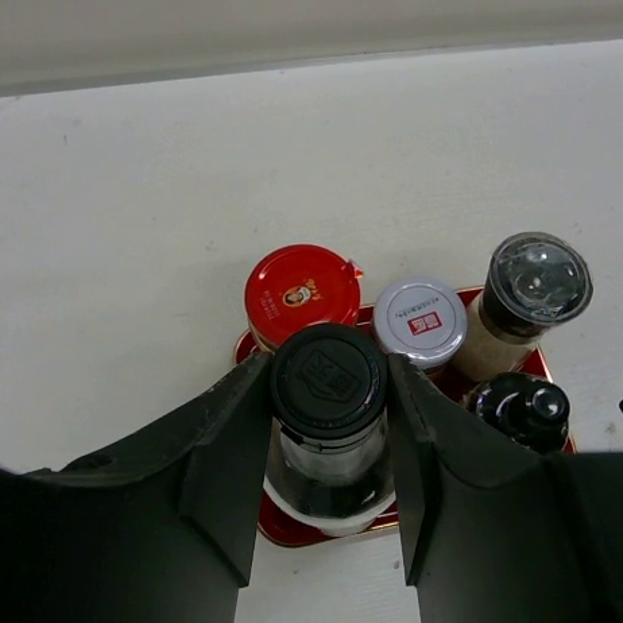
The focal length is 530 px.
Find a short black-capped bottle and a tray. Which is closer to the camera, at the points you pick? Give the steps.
Short black-capped bottle: pixel (522, 406), depth ≈ 27.8 cm
Tray: pixel (277, 525), depth ≈ 35.8 cm
Depths: 27.8 < 35.8
Closer to the camera: short black-capped bottle
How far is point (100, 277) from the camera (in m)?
0.448
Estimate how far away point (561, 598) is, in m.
0.039
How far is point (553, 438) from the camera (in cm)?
28.8
